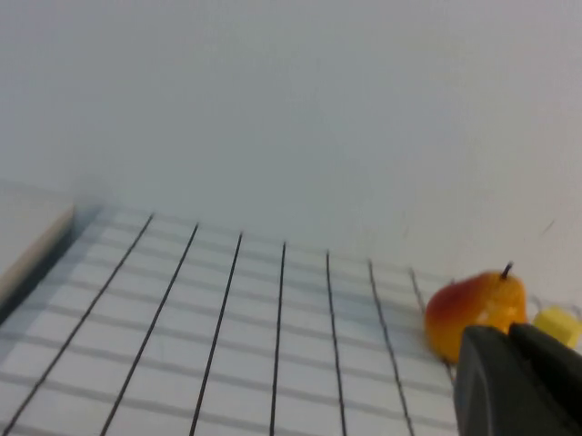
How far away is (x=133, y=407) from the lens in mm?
355

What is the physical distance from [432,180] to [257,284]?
220 millimetres

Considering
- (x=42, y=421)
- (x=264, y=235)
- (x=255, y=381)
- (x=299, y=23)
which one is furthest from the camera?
(x=264, y=235)

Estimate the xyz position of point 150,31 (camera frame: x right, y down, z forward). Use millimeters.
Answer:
(-135, -182, 526)

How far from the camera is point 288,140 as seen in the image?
0.574 m

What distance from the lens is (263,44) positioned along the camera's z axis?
531mm

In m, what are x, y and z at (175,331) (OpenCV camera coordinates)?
(-0.092, 0.085, 0.438)

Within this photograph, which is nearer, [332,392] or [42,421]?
[42,421]

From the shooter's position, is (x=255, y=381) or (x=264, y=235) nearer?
(x=255, y=381)

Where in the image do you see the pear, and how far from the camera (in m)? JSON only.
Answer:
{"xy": [469, 309], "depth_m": 0.461}

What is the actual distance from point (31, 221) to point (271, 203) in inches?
9.41

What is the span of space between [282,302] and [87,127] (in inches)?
10.61

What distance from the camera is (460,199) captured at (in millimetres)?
602

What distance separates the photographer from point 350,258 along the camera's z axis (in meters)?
0.635

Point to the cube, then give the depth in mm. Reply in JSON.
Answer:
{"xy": [556, 325], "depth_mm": 524}

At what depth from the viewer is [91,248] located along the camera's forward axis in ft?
1.705

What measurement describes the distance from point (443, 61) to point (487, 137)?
0.094 meters

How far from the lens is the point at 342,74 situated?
54.2 cm

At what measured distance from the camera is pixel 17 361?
1.204 ft
